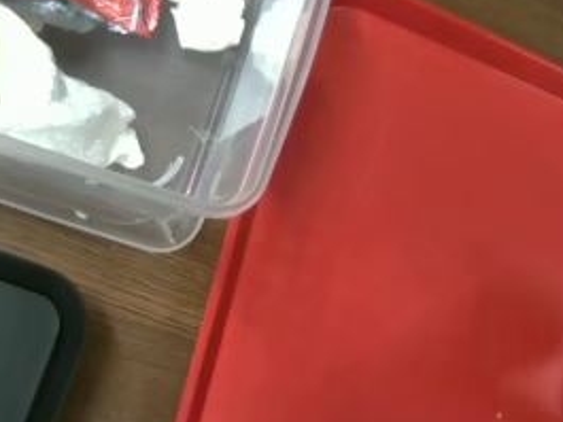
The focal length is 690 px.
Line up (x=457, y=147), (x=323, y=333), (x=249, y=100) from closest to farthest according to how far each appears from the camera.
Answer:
(x=249, y=100), (x=323, y=333), (x=457, y=147)

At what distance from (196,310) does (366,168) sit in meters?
0.128

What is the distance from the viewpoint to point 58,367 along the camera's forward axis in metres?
0.321

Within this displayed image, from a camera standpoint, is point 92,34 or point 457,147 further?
point 457,147

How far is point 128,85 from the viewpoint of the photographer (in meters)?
0.354

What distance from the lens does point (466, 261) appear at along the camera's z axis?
16.18 inches

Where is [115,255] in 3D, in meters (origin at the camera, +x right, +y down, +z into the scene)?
(-0.083, 0.023, 0.344)

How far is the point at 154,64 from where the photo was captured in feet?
1.182

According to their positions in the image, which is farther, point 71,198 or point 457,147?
point 457,147

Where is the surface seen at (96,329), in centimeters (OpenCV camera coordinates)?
(-9.0, 5.8, 33.5)

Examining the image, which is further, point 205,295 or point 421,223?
point 421,223

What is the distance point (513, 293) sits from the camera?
41.9 cm

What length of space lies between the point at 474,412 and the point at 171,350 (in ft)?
0.600

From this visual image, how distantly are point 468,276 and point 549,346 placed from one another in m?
0.072

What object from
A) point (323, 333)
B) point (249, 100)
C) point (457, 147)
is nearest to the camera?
point (249, 100)

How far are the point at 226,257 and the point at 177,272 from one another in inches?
1.04

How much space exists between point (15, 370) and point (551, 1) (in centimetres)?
40.3

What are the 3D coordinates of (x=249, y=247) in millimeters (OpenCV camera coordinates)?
(-17, 20, 367)

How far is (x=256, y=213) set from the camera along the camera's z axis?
371mm

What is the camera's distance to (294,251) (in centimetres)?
37.5

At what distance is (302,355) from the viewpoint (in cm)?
36.7

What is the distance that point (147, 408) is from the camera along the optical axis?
33.7 centimetres

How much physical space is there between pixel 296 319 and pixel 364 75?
14.8 centimetres
